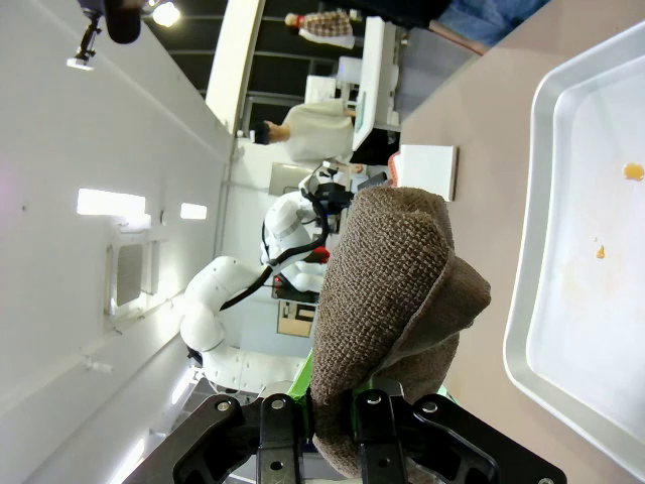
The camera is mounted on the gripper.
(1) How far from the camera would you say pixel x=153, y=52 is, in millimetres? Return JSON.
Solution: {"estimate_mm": 2636}
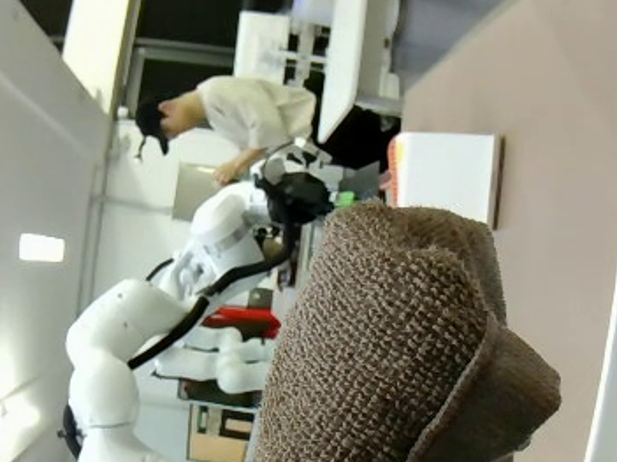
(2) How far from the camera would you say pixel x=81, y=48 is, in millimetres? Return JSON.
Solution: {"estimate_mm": 5685}
